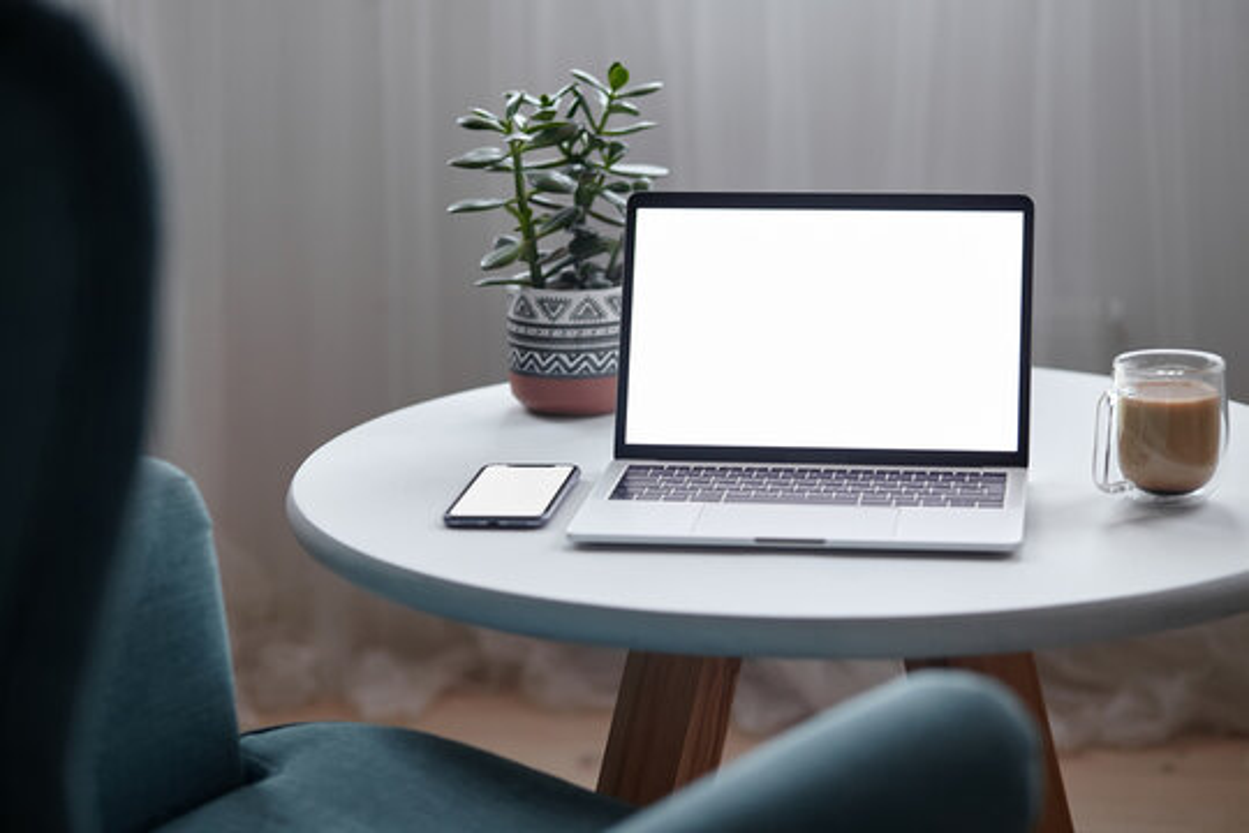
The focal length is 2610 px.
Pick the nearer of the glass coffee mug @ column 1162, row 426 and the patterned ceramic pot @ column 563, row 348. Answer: Looks like the glass coffee mug.
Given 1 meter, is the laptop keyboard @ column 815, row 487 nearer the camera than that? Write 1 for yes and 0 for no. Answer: 0
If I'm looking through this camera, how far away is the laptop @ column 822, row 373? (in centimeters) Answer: Estimated at 194.8 centimeters.
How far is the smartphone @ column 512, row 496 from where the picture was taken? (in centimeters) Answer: It's 185.3 centimeters away.
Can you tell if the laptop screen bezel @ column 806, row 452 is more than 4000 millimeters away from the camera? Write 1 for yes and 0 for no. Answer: 0
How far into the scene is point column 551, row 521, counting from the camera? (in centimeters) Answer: 181.9 centimeters from the camera.
